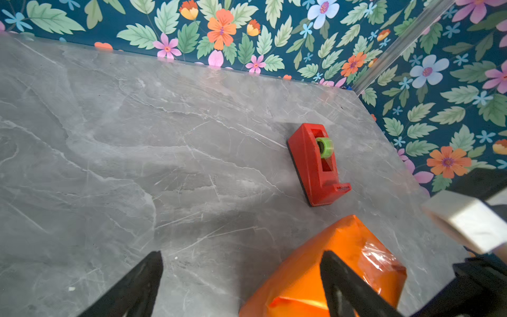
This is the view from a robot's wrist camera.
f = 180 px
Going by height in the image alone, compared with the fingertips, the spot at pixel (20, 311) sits lower.
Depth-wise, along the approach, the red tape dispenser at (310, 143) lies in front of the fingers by 27 cm.
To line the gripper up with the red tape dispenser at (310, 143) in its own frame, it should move 13 cm to the right and 5 cm down.
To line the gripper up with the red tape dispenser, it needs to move 13 cm to the right.
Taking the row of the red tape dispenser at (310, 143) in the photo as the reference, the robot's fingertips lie below it.
